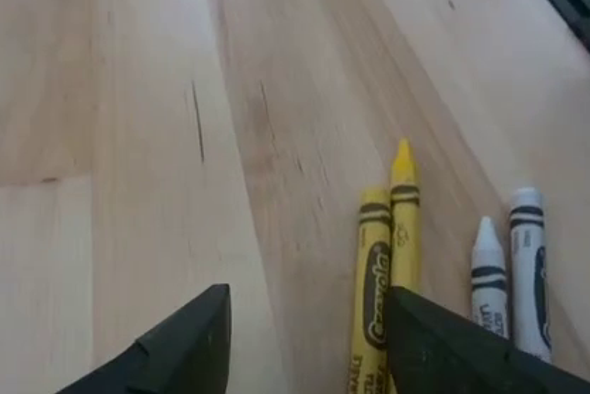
**Question:** Without touching the camera, which way should the white crayon at (525, 216) be moved sideways so that it's centred horizontally in the frame?
**Answer:** left

**Question:** To reach the white crayon at (525, 216), does the yellow crayon at (368, 343) need to go left or right, judging by the image?
**Answer:** right

**Question:** Up or down: where is the yellow crayon at (368, 343) in the image relative to the white crayon at (525, 216)?
**Answer:** down

